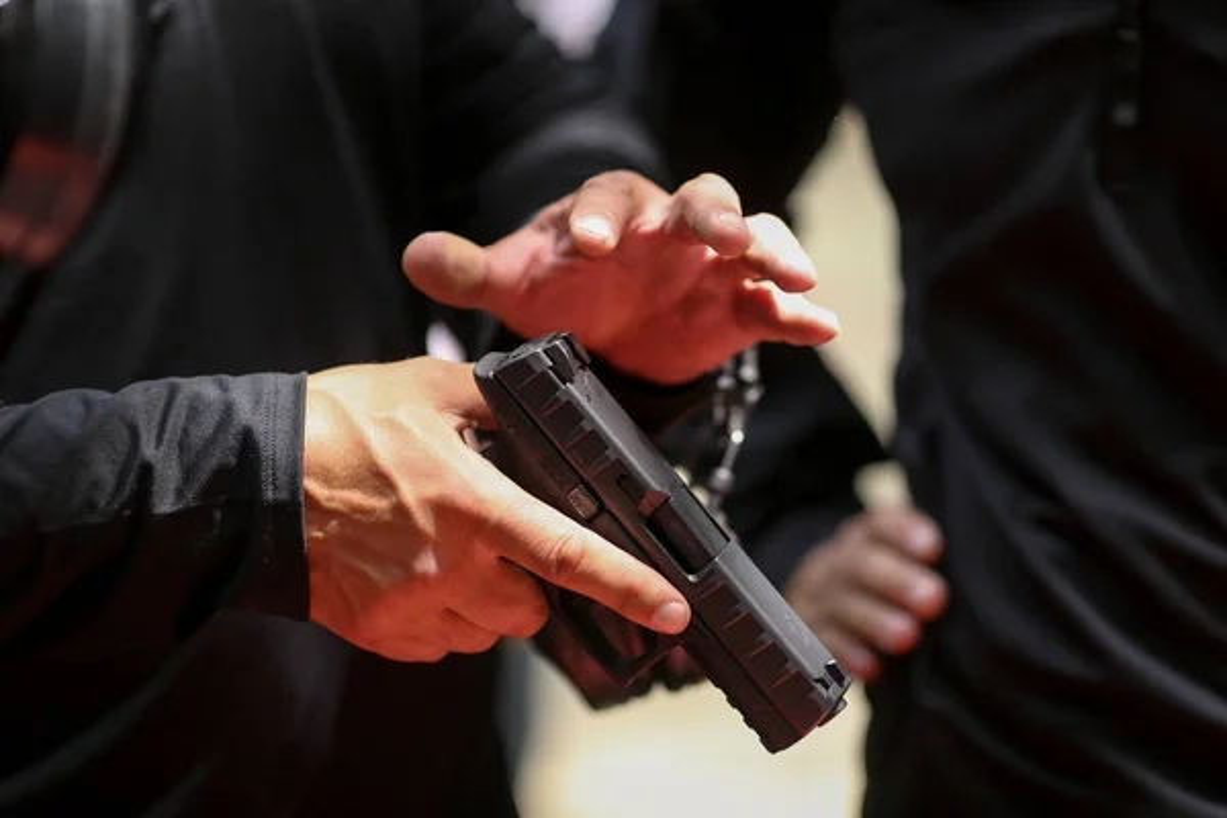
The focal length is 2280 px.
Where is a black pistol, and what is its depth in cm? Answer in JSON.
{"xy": [659, 534], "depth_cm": 84.1}
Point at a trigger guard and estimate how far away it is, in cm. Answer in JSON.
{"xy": [608, 645], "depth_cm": 87.0}
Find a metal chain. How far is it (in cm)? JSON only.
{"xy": [729, 428], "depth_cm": 103.2}
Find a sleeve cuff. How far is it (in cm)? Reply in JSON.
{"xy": [279, 506], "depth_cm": 80.3}
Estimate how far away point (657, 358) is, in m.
0.94
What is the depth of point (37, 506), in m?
0.79
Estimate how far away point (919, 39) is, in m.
1.12
